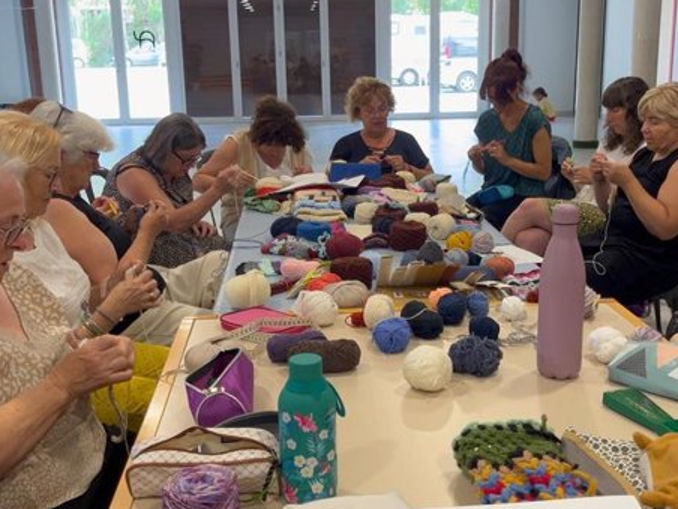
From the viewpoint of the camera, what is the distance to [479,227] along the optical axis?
299cm

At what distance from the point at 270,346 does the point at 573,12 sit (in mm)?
14344

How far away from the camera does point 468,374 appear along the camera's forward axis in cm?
162

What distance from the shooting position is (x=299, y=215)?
3.17 m

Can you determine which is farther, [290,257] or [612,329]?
[290,257]

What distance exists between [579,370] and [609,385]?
0.23 feet

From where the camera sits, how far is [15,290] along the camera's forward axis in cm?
169

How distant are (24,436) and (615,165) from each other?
226 centimetres

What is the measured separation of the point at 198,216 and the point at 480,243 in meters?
1.30

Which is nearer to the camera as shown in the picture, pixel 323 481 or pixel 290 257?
pixel 323 481

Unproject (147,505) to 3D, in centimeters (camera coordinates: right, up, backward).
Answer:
(-28, -37, -118)

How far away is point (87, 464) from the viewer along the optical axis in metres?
1.59

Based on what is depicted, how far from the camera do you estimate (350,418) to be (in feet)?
4.77

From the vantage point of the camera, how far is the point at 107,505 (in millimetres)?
1714

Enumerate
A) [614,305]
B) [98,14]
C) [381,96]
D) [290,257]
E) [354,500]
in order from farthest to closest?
[98,14] > [381,96] > [290,257] > [614,305] > [354,500]

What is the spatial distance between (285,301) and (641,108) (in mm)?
1611

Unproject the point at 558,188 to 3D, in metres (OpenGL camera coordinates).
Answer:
(1.19, 0.36, -4.24)

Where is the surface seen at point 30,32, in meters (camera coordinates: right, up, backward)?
(-5.49, 3.96, -14.35)

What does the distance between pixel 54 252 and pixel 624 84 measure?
2.56 metres

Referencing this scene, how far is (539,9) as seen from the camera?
14.4m

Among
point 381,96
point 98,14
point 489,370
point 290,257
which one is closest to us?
point 489,370

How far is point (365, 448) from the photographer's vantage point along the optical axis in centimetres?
134

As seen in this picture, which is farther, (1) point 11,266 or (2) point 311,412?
(1) point 11,266
